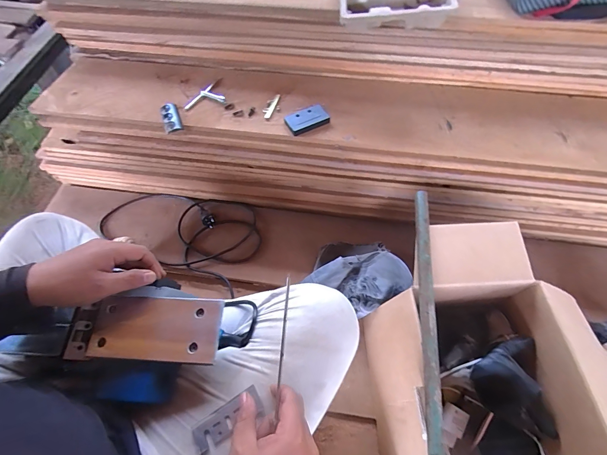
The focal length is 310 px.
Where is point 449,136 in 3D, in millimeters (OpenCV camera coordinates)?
(280, -174, 598)

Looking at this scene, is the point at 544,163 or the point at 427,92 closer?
the point at 544,163

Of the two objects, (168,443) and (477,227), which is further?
(477,227)

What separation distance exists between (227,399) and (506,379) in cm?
41.2

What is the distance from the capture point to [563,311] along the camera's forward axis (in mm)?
500

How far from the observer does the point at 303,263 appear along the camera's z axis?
72.0 centimetres

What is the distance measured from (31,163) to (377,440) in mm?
2329

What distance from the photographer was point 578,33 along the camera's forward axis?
577mm

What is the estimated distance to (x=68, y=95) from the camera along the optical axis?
68.7cm

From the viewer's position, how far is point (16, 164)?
1860 mm

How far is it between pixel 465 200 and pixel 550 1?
0.366 m

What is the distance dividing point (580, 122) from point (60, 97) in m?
1.081

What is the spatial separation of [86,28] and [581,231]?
1.181 metres

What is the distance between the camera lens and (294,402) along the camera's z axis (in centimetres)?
31.7

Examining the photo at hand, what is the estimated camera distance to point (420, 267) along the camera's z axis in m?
0.476

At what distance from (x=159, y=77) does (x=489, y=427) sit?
2.992ft

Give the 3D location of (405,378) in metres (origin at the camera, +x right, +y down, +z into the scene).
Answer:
(0.155, 0.229, 0.474)

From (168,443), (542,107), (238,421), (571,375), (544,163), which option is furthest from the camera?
(542,107)

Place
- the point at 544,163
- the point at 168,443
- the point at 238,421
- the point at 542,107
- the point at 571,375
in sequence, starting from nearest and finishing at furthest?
1. the point at 238,421
2. the point at 168,443
3. the point at 571,375
4. the point at 544,163
5. the point at 542,107

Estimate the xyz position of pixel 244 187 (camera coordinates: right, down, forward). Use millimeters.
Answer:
(-137, -94, 725)

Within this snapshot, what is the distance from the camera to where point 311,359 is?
0.380 m

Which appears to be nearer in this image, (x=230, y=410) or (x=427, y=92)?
(x=230, y=410)

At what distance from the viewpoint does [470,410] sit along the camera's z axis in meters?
0.534
